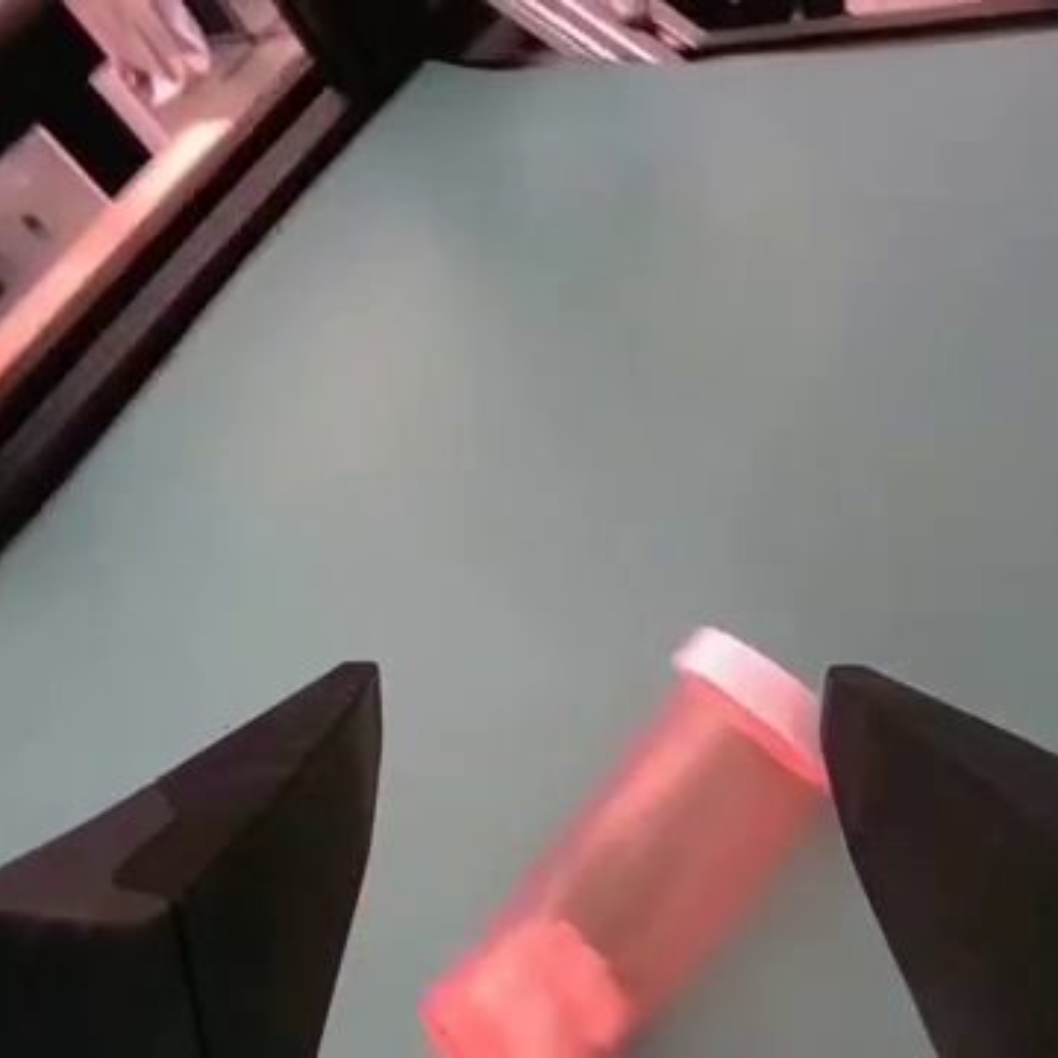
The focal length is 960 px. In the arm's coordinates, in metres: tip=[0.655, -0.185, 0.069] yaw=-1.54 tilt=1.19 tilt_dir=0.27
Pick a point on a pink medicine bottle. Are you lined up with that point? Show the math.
Pink medicine bottle: pixel (677, 853)
Spot straight below the gripper: (718, 818)
Gap right in the picture ≈ -0.007 m
Gap up in the picture ≈ -0.004 m
Picture right, in the arm's axes = (cos(yaw), sin(yaw)) = (cos(-1.54), sin(-1.54)) = (0.031, -1.000)
Picture up, in the arm's axes = (-sin(yaw), cos(yaw)) = (1.000, 0.031)
Move = gap right × picture right + gap up × picture up = -0.007 × (0.031, -1.000) + (-0.004) × (1.000, 0.031) = (-0.004, 0.007) m
Target = tip + move = (0.655, -0.185) + (-0.004, 0.007) = (0.651, -0.178) m
Length of the move = √((-0.004)² + 0.007²) = 0.008 m
Lined up (within 0.02 m)? 0.008 < 0.02, so yes
